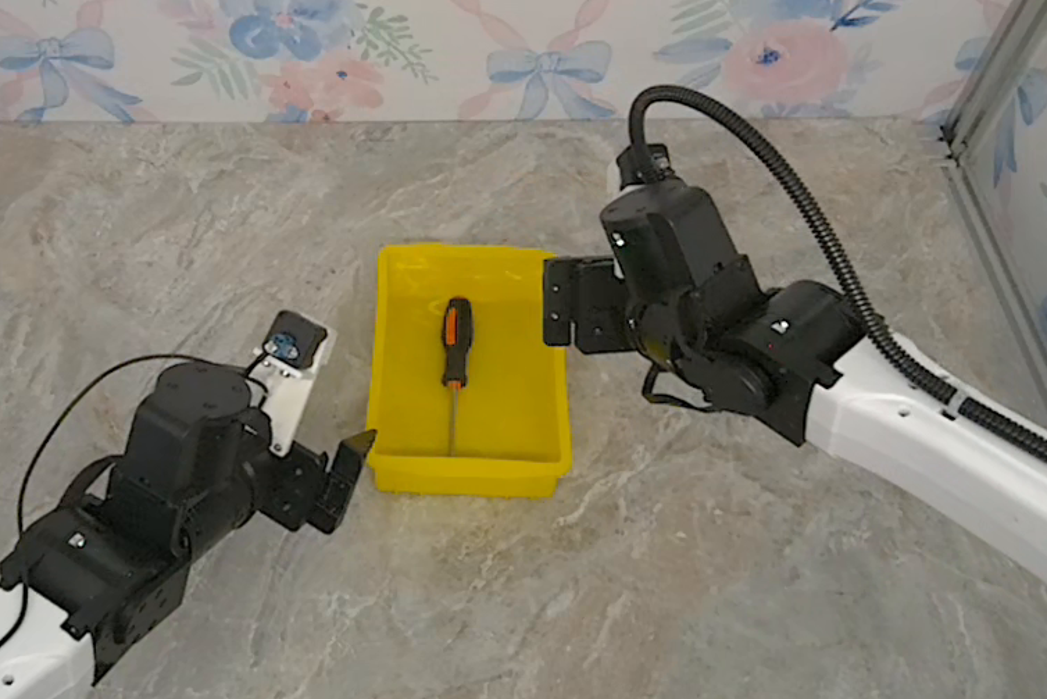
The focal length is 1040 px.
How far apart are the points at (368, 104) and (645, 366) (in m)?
0.45
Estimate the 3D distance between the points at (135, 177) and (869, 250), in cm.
81.4
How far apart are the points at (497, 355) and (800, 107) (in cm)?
52.3
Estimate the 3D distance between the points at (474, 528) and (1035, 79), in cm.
78.9
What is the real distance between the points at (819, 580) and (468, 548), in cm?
30.4
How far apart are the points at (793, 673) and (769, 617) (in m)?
0.05
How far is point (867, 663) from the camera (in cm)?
84.8
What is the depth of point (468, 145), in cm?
121.7
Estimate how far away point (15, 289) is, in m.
1.08
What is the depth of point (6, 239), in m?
1.13
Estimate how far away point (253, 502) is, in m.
0.68
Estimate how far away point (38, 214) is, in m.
1.15
